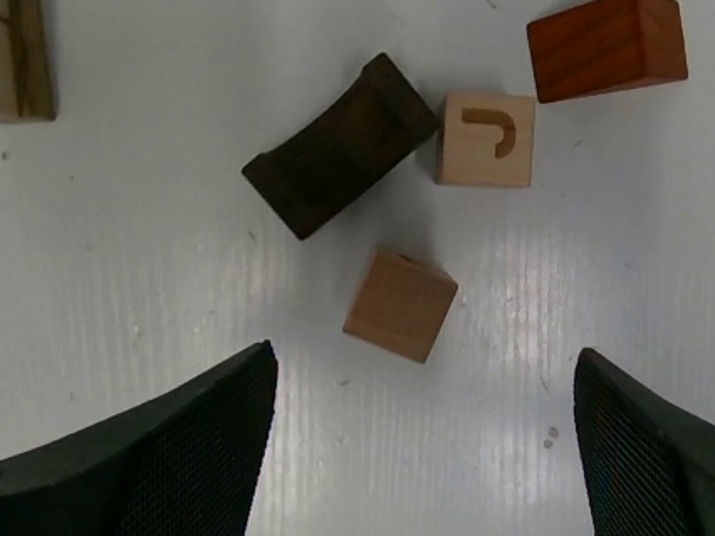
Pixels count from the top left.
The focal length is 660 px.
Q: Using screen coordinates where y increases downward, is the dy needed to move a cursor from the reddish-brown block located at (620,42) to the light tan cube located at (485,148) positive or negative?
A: Positive.
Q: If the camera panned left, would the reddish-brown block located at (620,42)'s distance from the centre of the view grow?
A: Yes.
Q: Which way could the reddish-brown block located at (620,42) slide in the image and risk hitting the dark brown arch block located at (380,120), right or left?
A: Left.
